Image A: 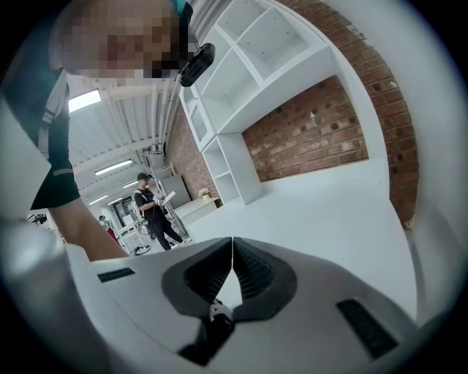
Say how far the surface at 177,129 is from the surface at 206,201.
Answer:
approx. 152 cm
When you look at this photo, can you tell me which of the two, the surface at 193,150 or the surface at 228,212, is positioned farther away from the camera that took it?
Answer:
the surface at 193,150
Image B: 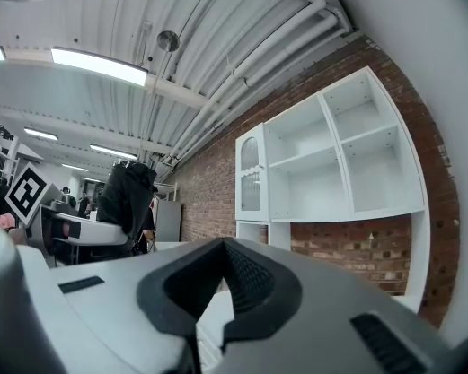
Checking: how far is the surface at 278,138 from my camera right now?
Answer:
approx. 91 cm
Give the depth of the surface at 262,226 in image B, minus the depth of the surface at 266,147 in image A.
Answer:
34 cm
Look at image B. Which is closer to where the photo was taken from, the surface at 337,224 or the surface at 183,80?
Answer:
the surface at 337,224
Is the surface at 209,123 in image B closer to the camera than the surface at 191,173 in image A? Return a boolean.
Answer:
true
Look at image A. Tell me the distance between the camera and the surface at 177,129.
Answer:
approx. 187 cm
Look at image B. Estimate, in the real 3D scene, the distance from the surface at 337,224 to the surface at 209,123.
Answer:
approx. 173 cm
